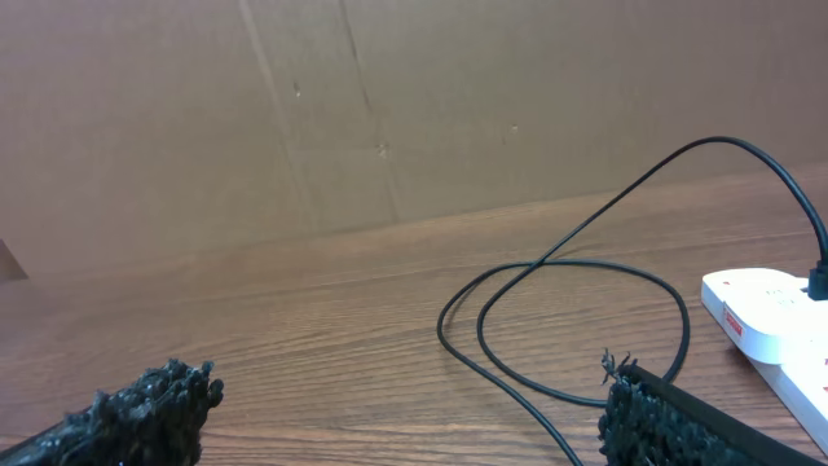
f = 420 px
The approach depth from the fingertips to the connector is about 14.4 cm.
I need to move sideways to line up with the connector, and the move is 24.2 cm to the right.
